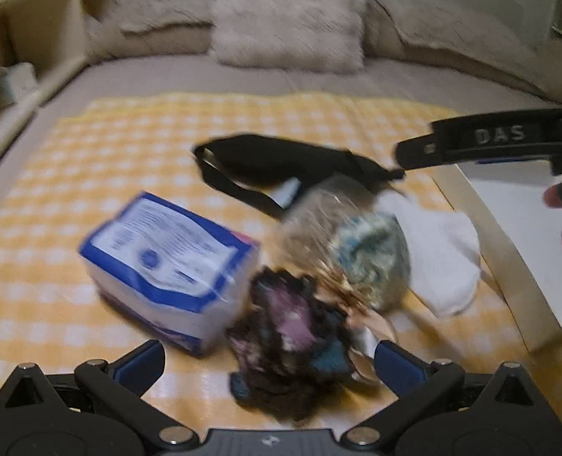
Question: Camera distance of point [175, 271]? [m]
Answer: It's 0.219 meters away.

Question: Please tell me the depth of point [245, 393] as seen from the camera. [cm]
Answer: 19.2 centimeters or so.

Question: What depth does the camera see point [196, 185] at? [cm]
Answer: That's 35.7 centimeters.

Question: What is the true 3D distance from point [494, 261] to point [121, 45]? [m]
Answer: ~0.907 meters

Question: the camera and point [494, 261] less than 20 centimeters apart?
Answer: no

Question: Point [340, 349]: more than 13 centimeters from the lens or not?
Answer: yes

